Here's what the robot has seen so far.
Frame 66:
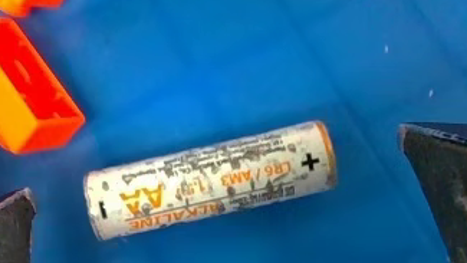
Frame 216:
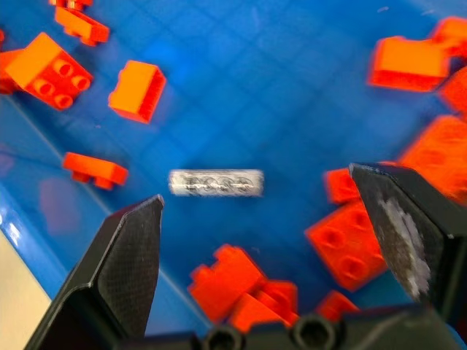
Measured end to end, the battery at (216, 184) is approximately 1.9 inches.
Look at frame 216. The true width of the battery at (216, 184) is 0.5 inches.
